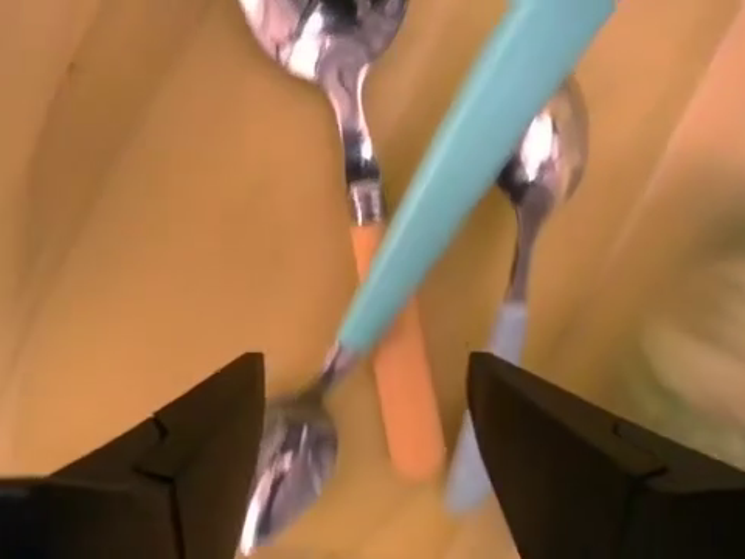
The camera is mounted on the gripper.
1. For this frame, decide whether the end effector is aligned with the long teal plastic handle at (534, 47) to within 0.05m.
no
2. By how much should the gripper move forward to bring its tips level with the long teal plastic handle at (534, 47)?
approx. 22mm
